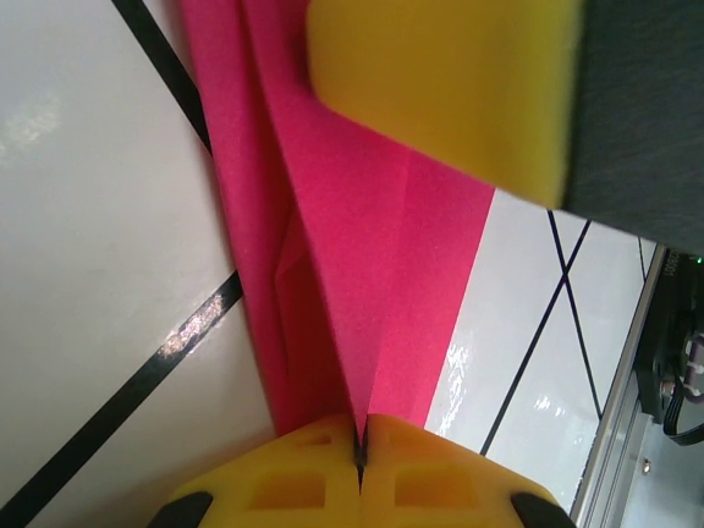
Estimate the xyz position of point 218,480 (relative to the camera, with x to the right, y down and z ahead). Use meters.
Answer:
(-0.019, 0.030, 0.068)

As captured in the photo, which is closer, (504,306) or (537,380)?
(504,306)

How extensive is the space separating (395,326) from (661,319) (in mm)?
268

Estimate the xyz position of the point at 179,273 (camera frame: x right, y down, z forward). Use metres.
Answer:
(-0.025, 0.001, 0.070)

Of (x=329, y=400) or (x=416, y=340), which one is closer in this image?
(x=329, y=400)

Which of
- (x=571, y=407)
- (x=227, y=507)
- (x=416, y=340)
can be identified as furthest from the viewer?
(x=571, y=407)

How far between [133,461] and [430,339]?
7.0cm

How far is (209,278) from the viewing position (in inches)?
2.89

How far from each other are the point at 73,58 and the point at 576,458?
23.6cm

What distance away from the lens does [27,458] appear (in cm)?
5.7

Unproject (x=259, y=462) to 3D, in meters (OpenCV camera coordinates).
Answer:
(-0.014, 0.030, 0.072)

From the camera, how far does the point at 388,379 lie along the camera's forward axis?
0.343 feet

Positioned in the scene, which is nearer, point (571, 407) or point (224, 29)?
point (224, 29)

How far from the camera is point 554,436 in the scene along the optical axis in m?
0.192

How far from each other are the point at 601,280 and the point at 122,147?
0.222m

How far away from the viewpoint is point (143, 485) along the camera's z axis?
68 mm

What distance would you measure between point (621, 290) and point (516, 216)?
140 millimetres

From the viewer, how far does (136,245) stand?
0.065 meters

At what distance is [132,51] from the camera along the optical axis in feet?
0.206

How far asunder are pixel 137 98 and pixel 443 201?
70 mm

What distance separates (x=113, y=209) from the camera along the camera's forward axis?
0.204 feet

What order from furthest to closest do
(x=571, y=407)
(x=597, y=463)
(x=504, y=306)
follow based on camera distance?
(x=597, y=463), (x=571, y=407), (x=504, y=306)

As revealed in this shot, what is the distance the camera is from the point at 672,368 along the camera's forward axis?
31.3 centimetres
